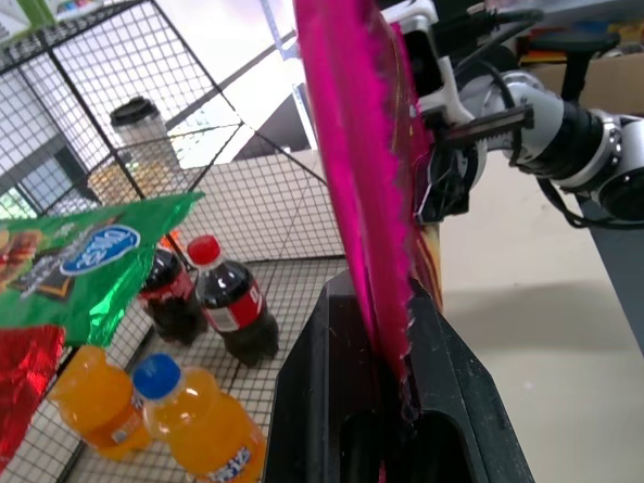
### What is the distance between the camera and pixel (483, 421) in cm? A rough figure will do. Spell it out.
six centimetres

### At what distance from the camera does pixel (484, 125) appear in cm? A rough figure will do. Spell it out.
twenty-one centimetres

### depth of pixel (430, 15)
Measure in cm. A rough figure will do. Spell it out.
twenty-one centimetres

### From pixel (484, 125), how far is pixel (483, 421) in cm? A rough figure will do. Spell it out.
eighteen centimetres

